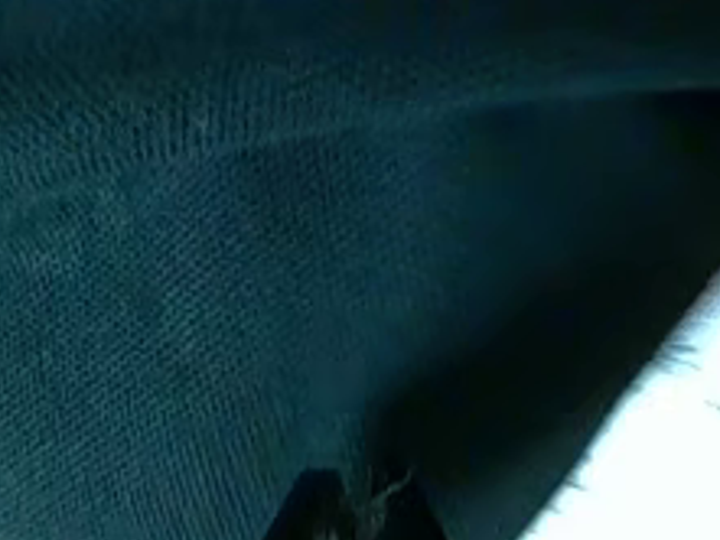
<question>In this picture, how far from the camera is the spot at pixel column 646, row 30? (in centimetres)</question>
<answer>10.4 centimetres</answer>
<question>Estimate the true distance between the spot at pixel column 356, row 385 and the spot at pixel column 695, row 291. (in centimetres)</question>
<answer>4.1 centimetres</answer>
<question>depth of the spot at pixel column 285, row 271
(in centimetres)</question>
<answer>11.4 centimetres</answer>
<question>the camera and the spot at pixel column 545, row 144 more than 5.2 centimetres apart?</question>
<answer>yes</answer>
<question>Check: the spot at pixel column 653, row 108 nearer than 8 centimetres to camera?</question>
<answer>no</answer>
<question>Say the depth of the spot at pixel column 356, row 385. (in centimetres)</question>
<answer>11.4 centimetres</answer>
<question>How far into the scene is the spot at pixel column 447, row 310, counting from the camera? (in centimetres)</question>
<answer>11.2 centimetres</answer>
